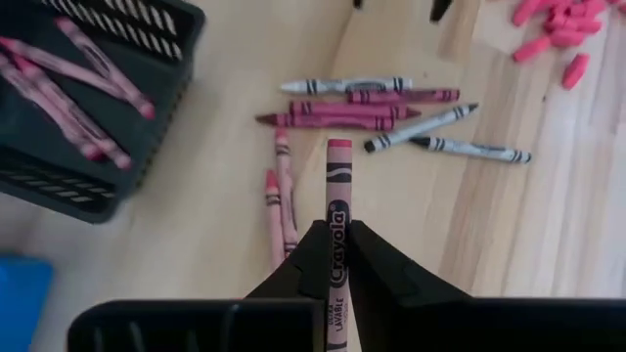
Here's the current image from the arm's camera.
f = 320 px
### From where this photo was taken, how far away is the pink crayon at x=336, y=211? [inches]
4.0 in

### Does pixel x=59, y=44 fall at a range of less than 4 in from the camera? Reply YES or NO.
NO

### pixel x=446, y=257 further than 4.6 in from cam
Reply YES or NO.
YES

